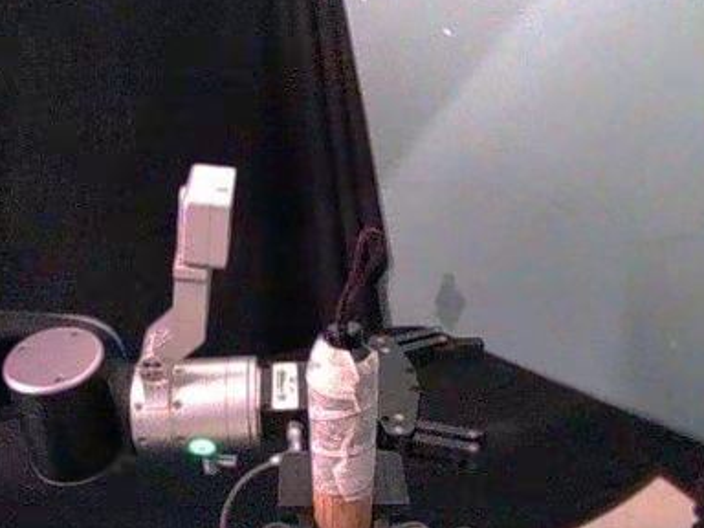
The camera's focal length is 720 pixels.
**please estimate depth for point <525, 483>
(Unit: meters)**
0.579 meters

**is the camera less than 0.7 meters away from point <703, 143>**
yep

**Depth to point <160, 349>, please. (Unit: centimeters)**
41.6 centimeters

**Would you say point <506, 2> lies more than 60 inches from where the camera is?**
nope

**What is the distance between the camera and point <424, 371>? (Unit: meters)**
0.839 meters

